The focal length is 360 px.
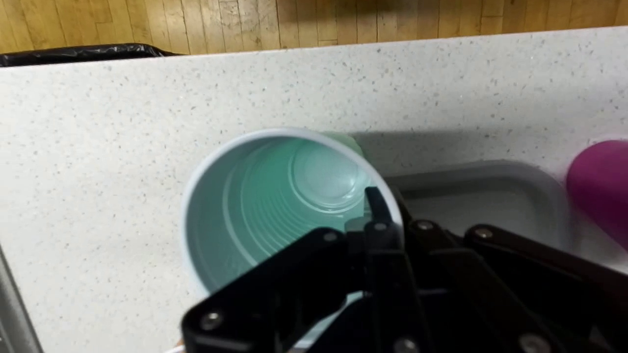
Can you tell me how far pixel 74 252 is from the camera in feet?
1.147

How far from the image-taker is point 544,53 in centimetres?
25.3

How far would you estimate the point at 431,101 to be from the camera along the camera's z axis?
0.888ft

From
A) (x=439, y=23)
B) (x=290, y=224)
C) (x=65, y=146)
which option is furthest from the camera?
(x=439, y=23)

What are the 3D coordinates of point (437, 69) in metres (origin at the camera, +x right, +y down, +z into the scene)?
(0.089, -0.079, 0.263)

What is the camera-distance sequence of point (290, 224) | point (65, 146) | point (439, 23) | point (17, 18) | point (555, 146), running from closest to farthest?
1. point (290, 224)
2. point (555, 146)
3. point (65, 146)
4. point (439, 23)
5. point (17, 18)

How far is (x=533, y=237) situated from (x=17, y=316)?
51.2 centimetres

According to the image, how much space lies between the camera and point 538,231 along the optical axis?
11.39 inches

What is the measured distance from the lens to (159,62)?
0.917ft

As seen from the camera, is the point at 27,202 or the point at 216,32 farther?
the point at 216,32

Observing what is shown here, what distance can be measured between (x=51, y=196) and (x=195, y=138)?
0.155 m

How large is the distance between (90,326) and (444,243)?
1.333 feet

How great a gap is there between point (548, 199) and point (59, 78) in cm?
40.1

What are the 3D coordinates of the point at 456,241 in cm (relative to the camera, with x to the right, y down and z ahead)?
(4.8, 2.2, 12.4)

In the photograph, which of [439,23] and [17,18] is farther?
[17,18]

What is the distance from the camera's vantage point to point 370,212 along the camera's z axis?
0.491 feet

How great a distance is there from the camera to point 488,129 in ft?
0.897

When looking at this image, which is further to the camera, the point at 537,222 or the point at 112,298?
the point at 112,298

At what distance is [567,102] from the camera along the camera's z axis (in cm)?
26.2

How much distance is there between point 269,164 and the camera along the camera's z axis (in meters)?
0.211

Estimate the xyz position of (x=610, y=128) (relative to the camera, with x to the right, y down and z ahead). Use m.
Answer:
(0.216, -0.035, 0.265)

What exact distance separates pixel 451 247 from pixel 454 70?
19.1cm

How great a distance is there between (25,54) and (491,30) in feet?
3.741
